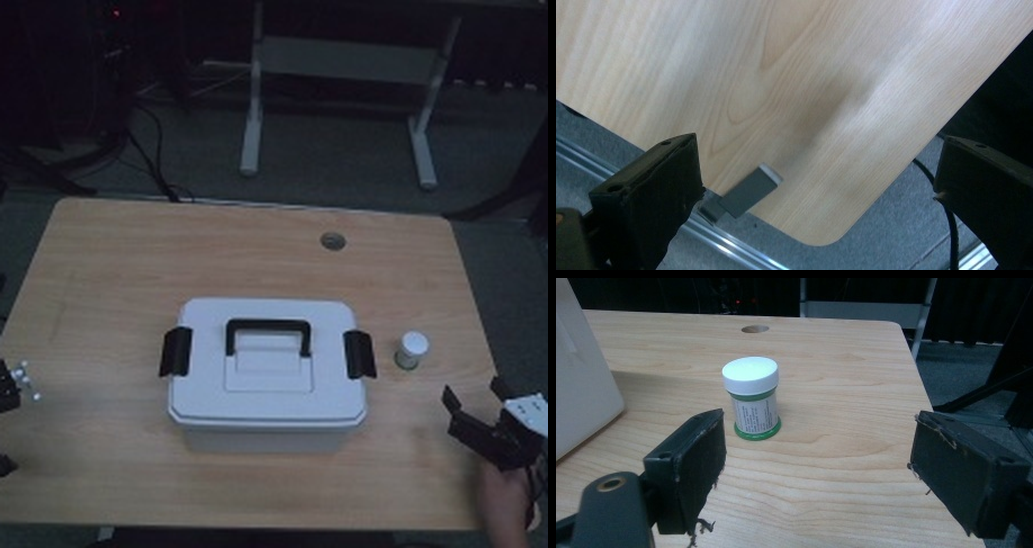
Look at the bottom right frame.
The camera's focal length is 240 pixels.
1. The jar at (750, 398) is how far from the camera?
~17.1 centimetres
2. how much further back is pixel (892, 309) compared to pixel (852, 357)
~89.6 centimetres
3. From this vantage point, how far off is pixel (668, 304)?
~163.5 centimetres
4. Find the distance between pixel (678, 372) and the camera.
~29.4 centimetres
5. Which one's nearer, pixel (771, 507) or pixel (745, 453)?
Pixel (771, 507)
